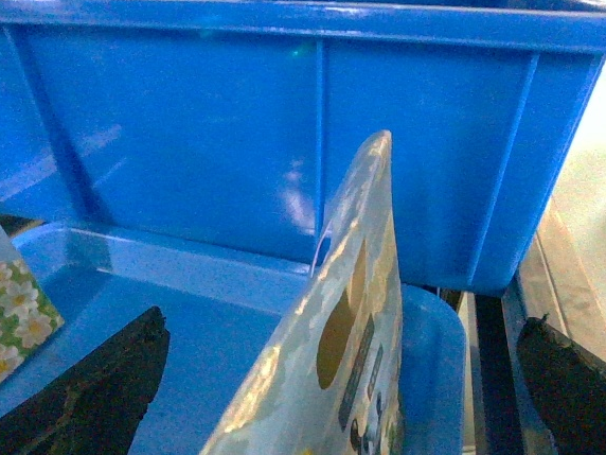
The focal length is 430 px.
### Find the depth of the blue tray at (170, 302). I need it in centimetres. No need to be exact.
Its depth is about 30 cm.

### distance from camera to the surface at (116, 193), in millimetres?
Maybe 309 mm.

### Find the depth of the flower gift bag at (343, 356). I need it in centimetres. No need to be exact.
11 cm from the camera.

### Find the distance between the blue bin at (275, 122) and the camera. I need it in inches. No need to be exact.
It's roughly 9 in from the lens.

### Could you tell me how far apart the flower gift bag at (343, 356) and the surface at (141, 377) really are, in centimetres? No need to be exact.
approx 5 cm

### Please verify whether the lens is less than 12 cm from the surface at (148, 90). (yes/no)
no

